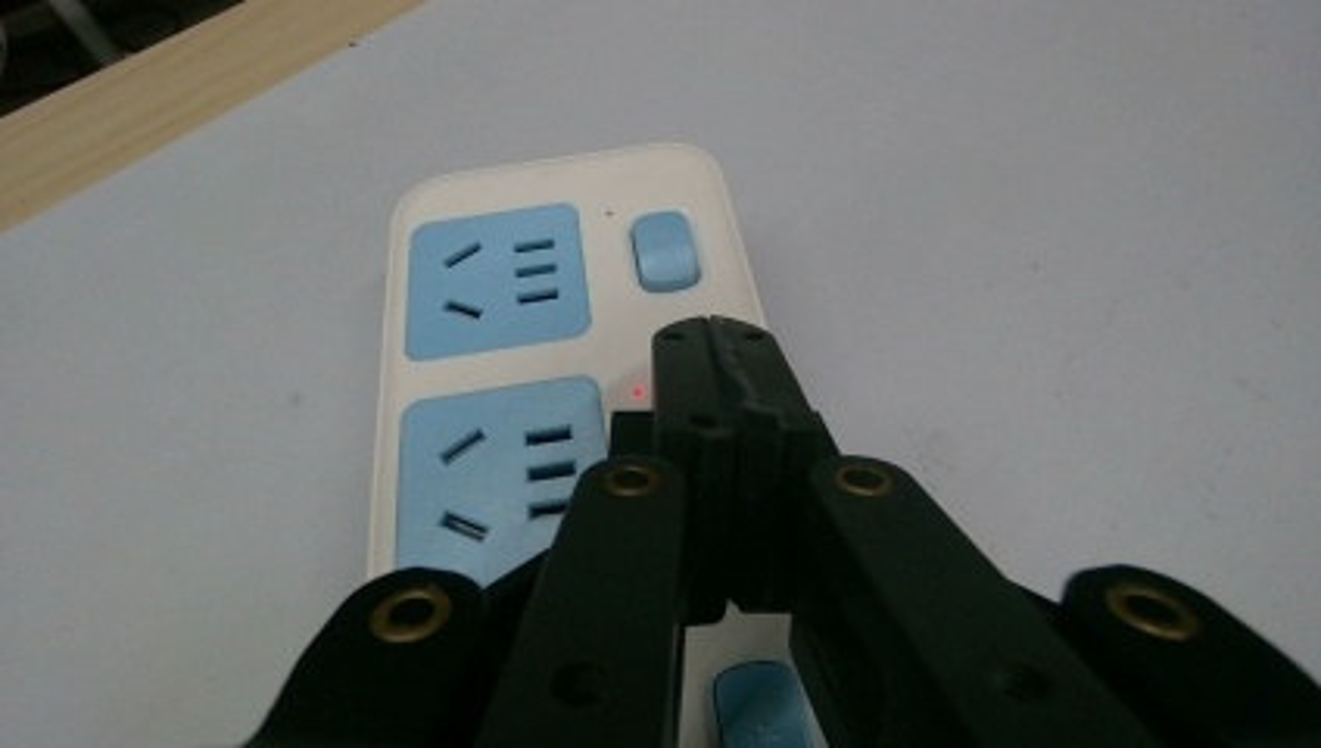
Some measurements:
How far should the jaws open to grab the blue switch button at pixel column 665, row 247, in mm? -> roughly 11 millimetres
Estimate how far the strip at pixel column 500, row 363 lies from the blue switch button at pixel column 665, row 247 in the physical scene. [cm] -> roughly 3.8 centimetres
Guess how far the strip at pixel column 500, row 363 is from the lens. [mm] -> roughly 121 millimetres
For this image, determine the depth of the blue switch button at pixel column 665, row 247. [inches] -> roughly 5.1 inches
